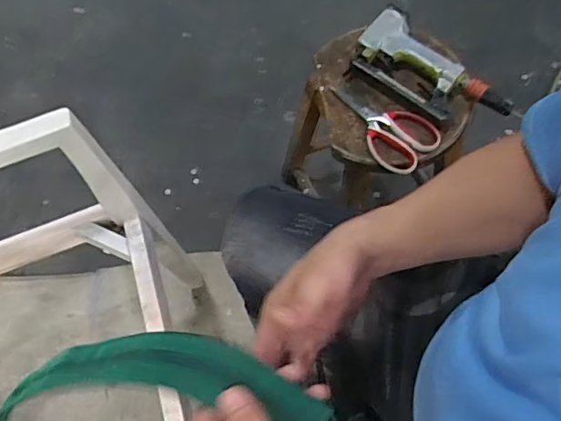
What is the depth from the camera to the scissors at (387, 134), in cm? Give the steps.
Opposite edges: (334, 95), (440, 133)
Actual size across the view ≈ 17.2 cm
Apparent size = √((440 − 334)² + (133 − 95)²) = 113 px
Focal length ≈ 510 px
Depth = focal length × actual size / apparent size = 510 × 17.2 / 113 = 77.6 cm
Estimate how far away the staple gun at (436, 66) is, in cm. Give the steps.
Opposite edges: (387, 6), (519, 117)
Actual size across the view ≈ 26.2 cm
Apparent size = √((519 − 387)² + (117 − 6)²) = 172 px
Depth = focal length × actual size / apparent size = 510 × 26.2 / 172 = 77.7 cm
